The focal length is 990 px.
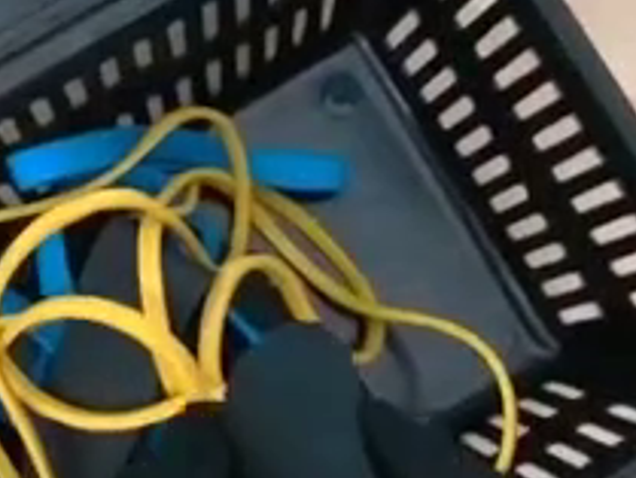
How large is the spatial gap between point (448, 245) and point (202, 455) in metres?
0.14

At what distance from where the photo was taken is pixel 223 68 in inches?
7.86

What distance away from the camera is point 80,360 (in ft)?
0.63

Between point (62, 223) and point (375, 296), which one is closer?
point (62, 223)

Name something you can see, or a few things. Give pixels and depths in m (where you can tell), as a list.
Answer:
- yellow rubber bands (120, 299)
- black slotted basket (573, 257): 0.203 m

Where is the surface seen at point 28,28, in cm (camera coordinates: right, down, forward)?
(-4.8, -3.4, 15.9)

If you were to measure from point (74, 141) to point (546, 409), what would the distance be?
0.11m

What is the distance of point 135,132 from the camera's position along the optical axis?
0.601 ft

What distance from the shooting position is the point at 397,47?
0.704 feet

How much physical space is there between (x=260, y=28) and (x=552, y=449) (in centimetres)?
9.7

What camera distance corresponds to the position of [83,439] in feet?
0.65

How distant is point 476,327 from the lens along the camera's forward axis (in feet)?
0.73

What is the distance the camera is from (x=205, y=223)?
198mm

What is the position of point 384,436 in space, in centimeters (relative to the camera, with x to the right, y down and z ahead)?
(0.6, 1.9, 9.5)

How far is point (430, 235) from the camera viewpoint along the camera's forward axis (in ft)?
0.73

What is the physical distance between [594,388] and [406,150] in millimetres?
64
